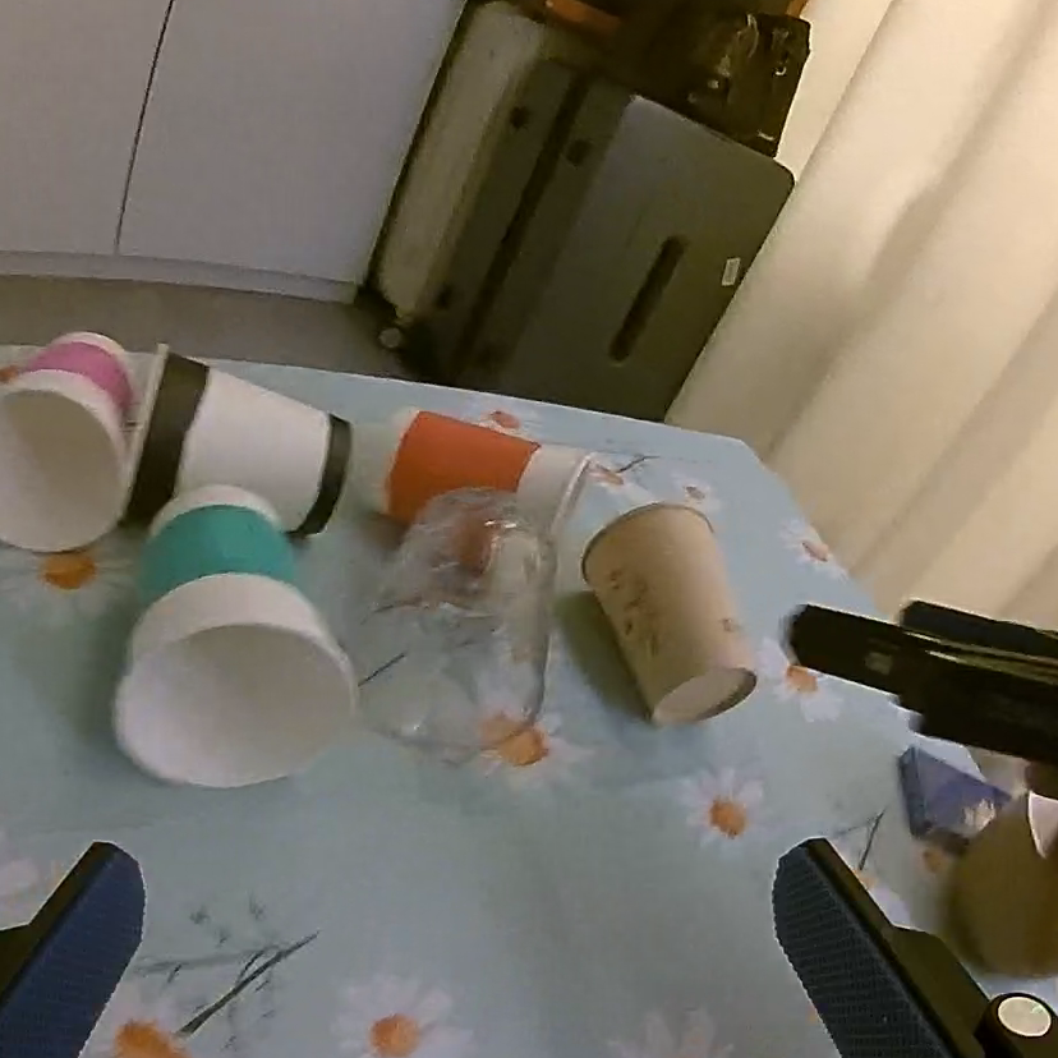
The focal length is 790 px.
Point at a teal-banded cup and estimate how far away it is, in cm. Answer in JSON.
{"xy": [237, 684], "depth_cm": 23.5}
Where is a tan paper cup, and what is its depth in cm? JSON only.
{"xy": [654, 569], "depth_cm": 34.9}
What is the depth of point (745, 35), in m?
0.815
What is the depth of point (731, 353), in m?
1.179
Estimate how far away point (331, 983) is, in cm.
22.6
